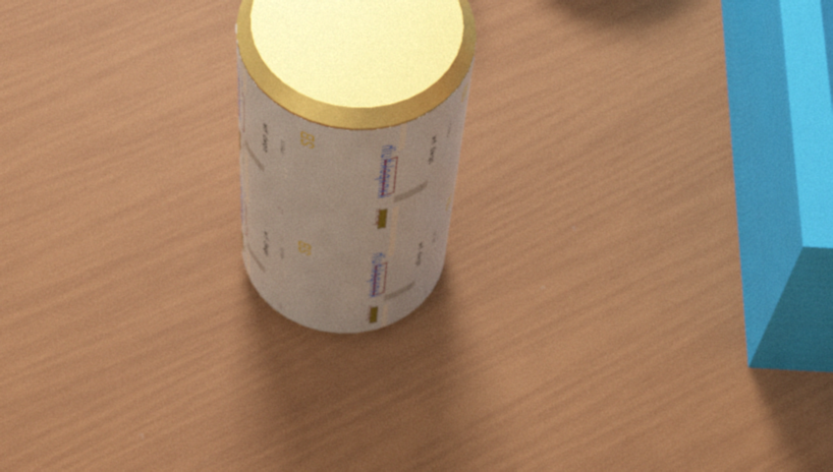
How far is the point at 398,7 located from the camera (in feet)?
1.727

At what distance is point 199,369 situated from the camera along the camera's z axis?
601 mm

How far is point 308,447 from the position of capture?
23.19 inches

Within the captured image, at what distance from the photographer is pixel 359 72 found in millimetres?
514

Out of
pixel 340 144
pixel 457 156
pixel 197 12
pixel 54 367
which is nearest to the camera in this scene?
pixel 340 144

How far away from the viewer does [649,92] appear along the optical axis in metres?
0.668

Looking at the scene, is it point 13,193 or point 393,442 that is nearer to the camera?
point 393,442

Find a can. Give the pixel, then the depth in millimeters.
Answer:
[350, 152], 519 millimeters

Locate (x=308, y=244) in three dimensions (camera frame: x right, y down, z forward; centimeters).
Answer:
(-3.2, 0.2, 56.3)

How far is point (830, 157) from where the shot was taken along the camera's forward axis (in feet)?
1.859

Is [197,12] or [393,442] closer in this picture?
[393,442]

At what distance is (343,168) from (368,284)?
0.212 ft

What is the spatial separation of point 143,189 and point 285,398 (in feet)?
0.297

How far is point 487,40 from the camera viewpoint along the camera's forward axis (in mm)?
676

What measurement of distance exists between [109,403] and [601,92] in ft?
0.667

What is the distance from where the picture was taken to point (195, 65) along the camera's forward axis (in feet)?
2.173

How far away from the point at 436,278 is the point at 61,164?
0.434ft

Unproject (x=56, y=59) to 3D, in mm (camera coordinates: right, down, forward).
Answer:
(-124, -61, 660)
